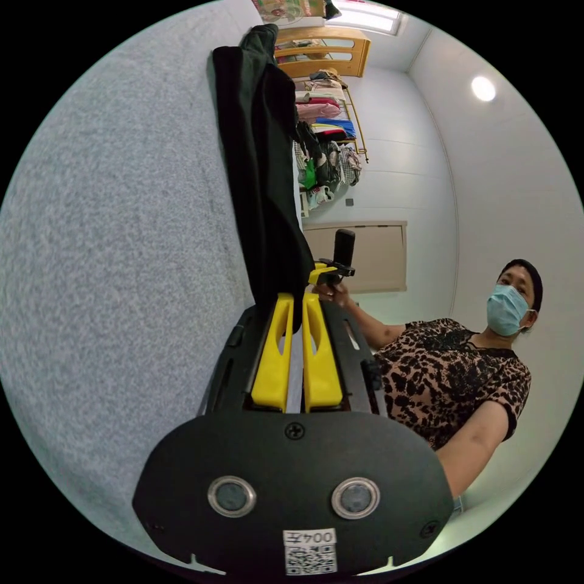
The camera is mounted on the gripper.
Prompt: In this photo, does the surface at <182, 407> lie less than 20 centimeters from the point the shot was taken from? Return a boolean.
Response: True

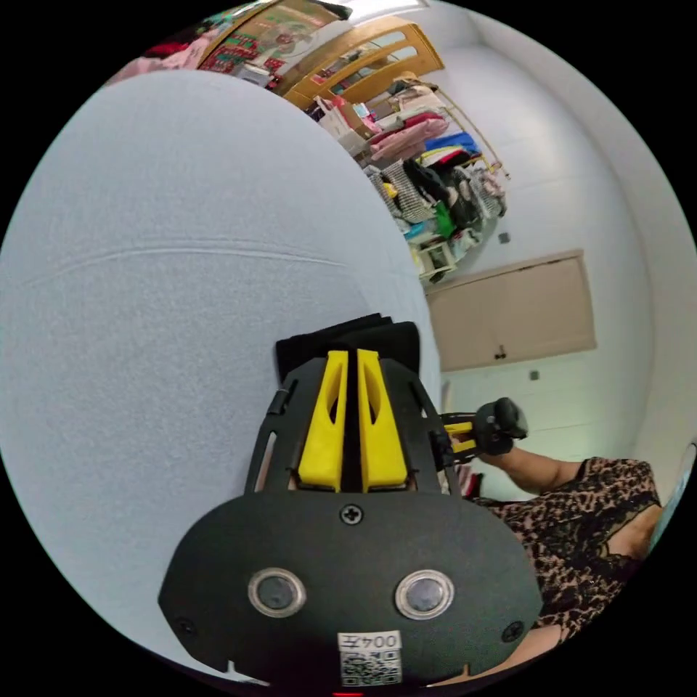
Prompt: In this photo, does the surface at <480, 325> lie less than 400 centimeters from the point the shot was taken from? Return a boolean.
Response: True

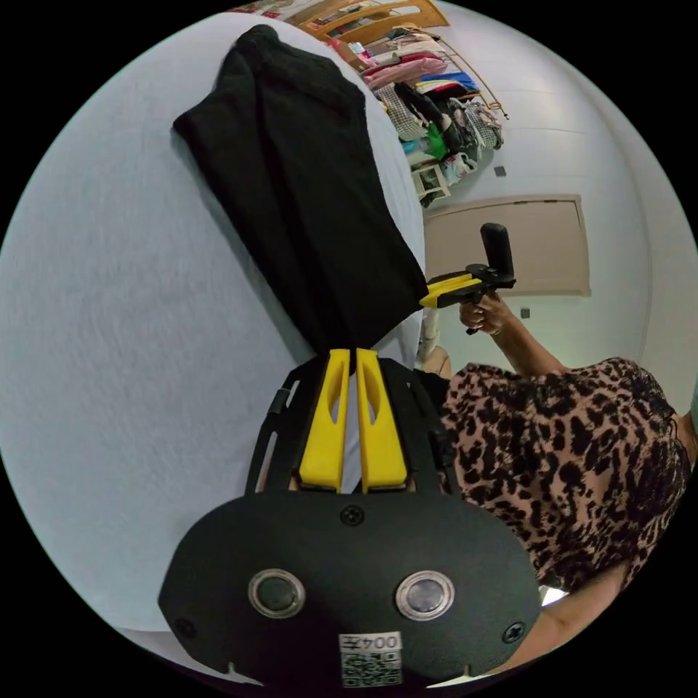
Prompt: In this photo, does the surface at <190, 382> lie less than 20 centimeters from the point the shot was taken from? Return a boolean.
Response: True

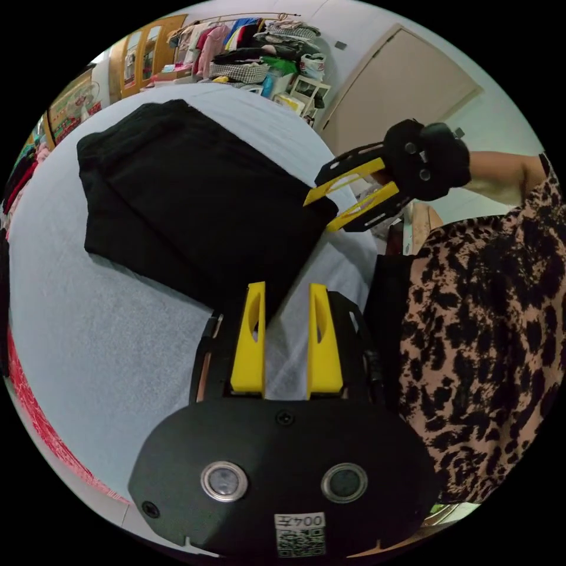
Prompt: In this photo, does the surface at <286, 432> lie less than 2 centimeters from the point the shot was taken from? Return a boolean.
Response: False

